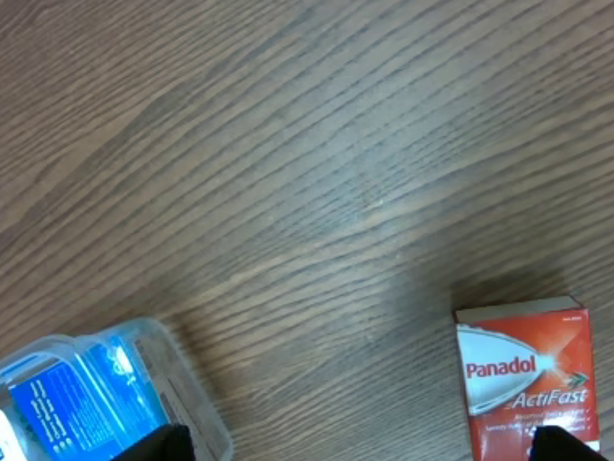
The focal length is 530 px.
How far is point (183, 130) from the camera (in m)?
0.32
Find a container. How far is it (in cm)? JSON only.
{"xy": [60, 405], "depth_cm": 31.7}
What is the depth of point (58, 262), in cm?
34.7
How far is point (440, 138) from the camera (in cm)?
30.6
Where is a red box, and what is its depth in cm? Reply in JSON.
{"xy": [524, 340], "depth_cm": 28.6}
